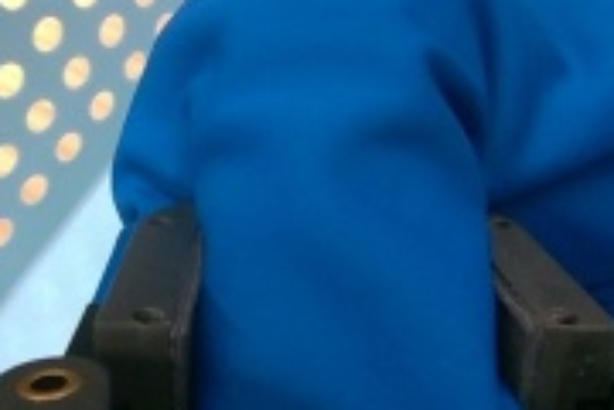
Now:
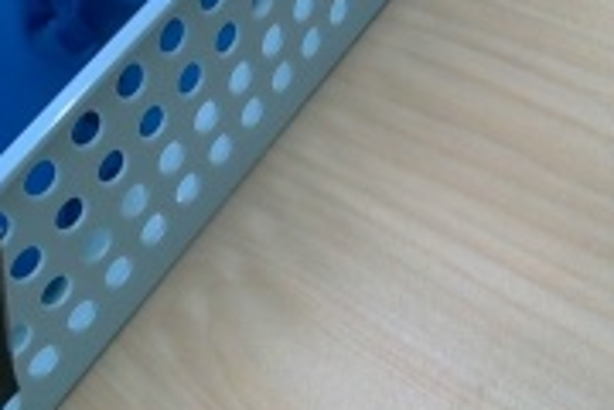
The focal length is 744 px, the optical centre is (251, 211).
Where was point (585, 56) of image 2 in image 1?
out of view
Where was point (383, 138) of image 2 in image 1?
out of view
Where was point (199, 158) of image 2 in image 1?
out of view
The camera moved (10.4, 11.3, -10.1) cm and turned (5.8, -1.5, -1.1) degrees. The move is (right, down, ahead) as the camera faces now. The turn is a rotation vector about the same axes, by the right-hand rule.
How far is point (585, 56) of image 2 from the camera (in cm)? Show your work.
In image 1: out of view, so can't triangulate
Depth ≈ 22.7 cm
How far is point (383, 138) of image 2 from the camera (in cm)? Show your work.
In image 1: out of view, so can't triangulate
Depth ≈ 22.9 cm
